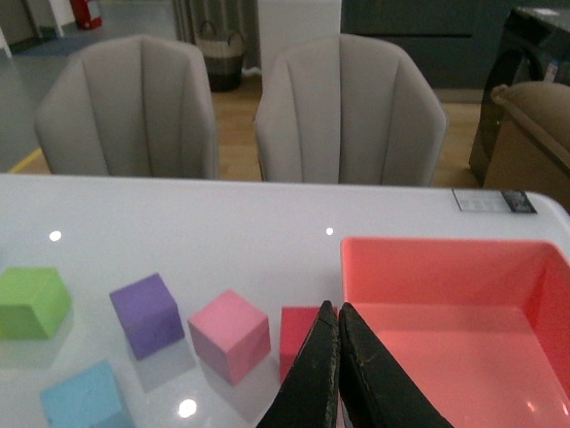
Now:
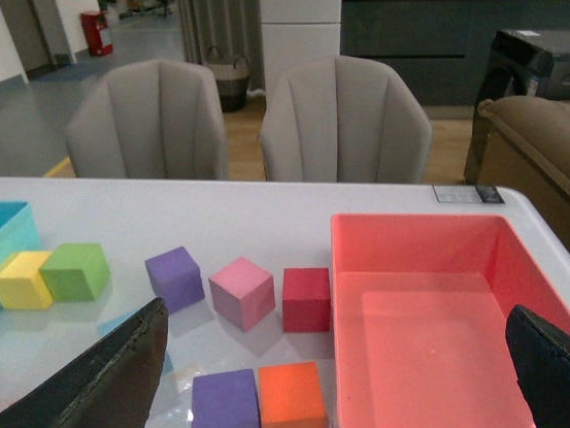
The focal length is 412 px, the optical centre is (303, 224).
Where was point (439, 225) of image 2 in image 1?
[474, 252]
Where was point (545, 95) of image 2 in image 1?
[565, 81]
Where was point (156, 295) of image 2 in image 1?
[125, 334]
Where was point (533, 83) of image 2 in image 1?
[552, 67]
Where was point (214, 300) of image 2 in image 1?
[196, 344]
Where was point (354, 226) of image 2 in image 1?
[369, 252]
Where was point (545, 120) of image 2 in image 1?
[569, 110]
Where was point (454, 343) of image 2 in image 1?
[493, 406]
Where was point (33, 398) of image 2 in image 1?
on the gripper
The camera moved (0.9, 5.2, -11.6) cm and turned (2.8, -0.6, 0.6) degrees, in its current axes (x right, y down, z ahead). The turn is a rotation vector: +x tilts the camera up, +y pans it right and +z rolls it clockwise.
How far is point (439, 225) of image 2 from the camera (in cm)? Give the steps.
Same point in image 1: (474, 252)
Lens distortion: small
Without the rotation = (474, 252) rotated by (-2.8, 0.6, -0.6) degrees = (480, 271)
Disparity in y = 271 − 225 = 46 px
Pixels from centre = 271 − 224 = 47 px
Depth = (focal length × move down − pixels from centre × move ahead) / disparity = (412 × 5.2 − 47 × (-11.6)) / 46 = (2142.4 − (-545.2)) / 46 = 2687.6 / 46 = 58.4 cm
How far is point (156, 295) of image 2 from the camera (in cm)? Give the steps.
Same point in image 1: (125, 334)
Lens distortion: small
Without the rotation = (125, 334) rotated by (-2.8, 0.6, -0.6) degrees = (129, 357)
Disparity in y = 357 − 295 = 62 px
Pixels from centre = 357 − 224 = 133 px
Depth = (focal length × move down − pixels from centre × move ahead) / disparity = (412 × 5.2 − 133 × (-11.6)) / 62 = (2142.4 − (-1542.8)) / 62 = 3685.2 / 62 = 59.4 cm
